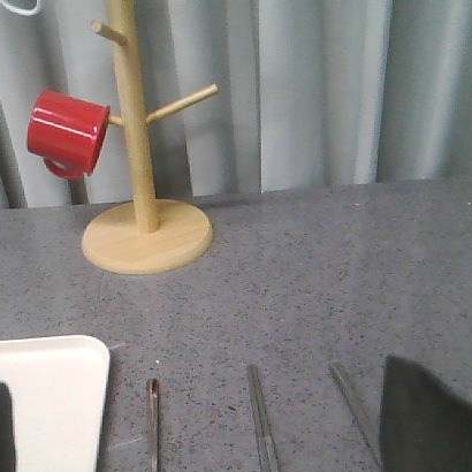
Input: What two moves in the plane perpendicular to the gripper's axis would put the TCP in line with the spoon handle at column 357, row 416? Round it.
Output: right: 12 centimeters, down: 18 centimeters
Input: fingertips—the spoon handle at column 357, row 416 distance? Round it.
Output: 33 centimeters
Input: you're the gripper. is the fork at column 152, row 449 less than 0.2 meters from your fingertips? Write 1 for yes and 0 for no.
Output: 0
